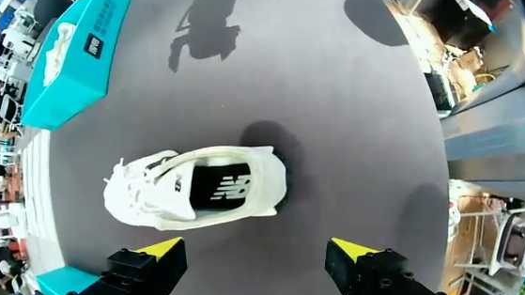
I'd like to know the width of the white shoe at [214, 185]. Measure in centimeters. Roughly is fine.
About 8 cm across.

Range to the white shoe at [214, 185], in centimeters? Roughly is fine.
It's about 24 cm away.

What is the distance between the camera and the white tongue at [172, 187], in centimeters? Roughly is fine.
About 19 cm from the camera.

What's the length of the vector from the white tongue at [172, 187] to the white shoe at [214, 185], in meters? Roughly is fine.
That's roughly 0.06 m.

